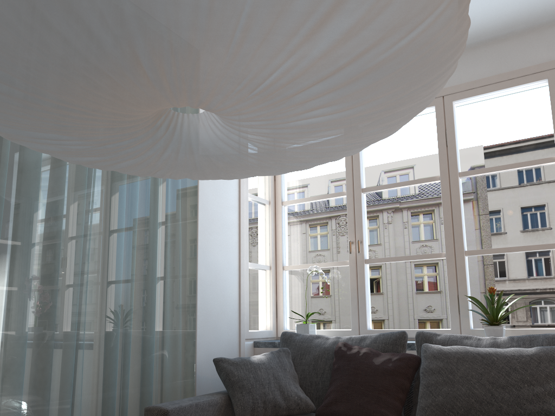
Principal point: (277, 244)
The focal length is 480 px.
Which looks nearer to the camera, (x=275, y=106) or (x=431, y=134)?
(x=275, y=106)

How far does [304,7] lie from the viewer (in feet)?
2.78

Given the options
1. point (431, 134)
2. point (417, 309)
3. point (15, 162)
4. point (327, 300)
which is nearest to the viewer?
point (15, 162)

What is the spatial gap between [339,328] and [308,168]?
6304 cm

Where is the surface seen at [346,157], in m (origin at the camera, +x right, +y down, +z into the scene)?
(0.53, -0.66, 3.65)

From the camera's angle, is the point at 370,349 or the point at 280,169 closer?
the point at 280,169

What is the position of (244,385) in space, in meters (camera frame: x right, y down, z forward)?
(-0.18, 0.76, 2.58)

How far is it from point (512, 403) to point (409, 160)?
201ft

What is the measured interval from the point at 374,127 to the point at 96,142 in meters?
0.78

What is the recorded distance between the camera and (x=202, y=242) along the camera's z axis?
311cm

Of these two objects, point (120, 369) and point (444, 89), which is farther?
point (444, 89)

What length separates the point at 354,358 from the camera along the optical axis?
2611 mm

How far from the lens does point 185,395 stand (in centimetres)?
284

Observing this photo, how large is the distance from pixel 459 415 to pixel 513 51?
2351 mm

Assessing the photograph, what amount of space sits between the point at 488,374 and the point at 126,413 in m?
1.79

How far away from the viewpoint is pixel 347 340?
9.30 feet

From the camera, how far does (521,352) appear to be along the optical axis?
2228 mm

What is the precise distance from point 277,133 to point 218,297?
2050mm

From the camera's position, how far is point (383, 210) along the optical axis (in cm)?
6198

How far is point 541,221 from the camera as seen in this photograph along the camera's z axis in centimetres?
5206

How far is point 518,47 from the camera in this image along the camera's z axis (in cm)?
311

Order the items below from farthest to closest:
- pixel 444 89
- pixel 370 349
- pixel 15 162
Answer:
1. pixel 444 89
2. pixel 370 349
3. pixel 15 162

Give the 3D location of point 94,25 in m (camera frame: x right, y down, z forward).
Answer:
(-0.33, -0.39, 0.86)
